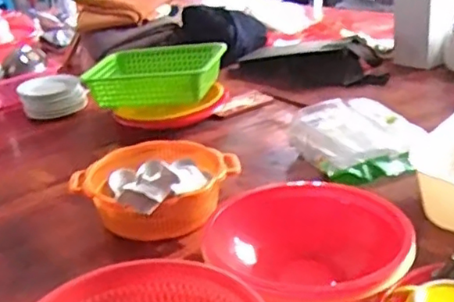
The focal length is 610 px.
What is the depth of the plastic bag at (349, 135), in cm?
110.2
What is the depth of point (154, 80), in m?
1.400
